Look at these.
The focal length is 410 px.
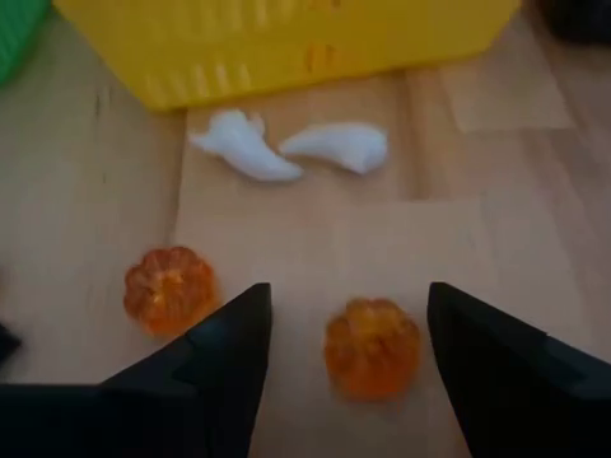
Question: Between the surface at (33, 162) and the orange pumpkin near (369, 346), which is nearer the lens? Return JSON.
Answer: {"estimate": "orange pumpkin near (369, 346)"}

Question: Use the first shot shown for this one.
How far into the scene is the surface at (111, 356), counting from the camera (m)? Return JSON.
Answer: {"estimate_m": 0.106}

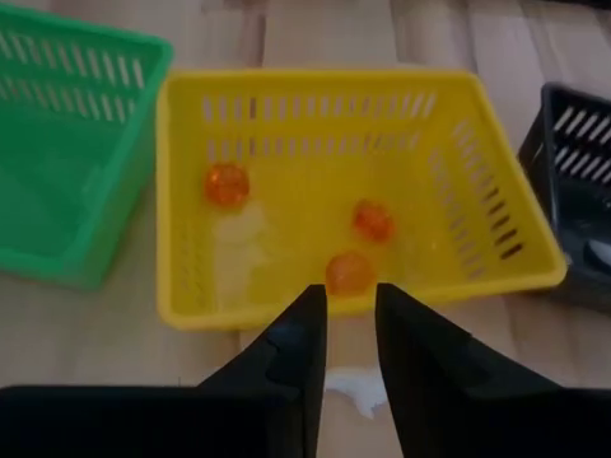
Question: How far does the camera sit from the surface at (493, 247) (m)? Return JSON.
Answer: {"estimate_m": 0.190}

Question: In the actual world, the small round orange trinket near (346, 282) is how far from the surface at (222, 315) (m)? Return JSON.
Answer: {"estimate_m": 0.078}

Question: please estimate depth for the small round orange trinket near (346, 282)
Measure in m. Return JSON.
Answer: {"estimate_m": 0.196}

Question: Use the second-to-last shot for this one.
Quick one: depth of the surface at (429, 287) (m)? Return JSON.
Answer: {"estimate_m": 0.115}

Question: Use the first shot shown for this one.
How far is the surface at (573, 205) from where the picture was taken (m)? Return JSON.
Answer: {"estimate_m": 0.128}

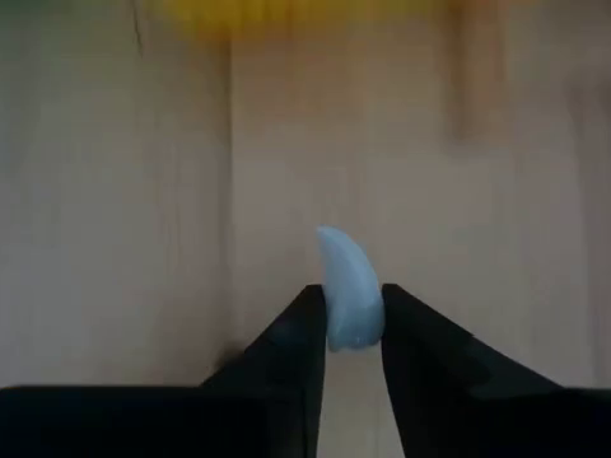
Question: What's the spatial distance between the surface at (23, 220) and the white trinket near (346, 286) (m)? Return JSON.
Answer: {"estimate_m": 0.103}

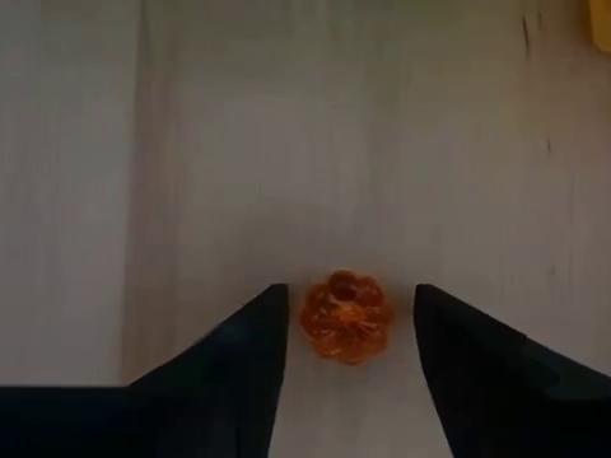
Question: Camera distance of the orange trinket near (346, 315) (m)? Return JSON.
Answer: {"estimate_m": 0.097}

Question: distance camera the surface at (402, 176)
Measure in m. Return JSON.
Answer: {"estimate_m": 0.108}

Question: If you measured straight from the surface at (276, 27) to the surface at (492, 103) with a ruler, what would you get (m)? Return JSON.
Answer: {"estimate_m": 0.061}

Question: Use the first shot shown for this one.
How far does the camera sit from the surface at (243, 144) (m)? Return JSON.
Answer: {"estimate_m": 0.123}

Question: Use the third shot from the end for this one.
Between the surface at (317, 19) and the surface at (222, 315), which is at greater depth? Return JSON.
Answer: {"estimate": "surface at (317, 19)"}

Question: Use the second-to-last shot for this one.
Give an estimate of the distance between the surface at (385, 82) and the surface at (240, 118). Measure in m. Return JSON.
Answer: {"estimate_m": 0.049}

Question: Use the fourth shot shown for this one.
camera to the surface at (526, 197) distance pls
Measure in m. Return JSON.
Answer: {"estimate_m": 0.110}

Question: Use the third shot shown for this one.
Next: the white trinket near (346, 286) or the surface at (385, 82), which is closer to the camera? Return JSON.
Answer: {"estimate": "white trinket near (346, 286)"}

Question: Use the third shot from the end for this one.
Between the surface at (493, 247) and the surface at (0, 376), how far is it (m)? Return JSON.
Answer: {"estimate_m": 0.217}

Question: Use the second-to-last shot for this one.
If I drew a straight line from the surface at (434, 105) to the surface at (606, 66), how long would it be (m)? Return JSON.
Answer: {"estimate_m": 0.062}

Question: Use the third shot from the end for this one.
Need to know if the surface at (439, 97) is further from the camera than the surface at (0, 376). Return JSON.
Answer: {"estimate": true}

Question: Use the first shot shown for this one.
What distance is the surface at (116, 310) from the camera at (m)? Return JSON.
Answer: {"estimate_m": 0.112}

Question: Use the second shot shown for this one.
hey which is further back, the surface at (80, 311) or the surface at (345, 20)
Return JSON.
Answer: {"estimate": "surface at (345, 20)"}

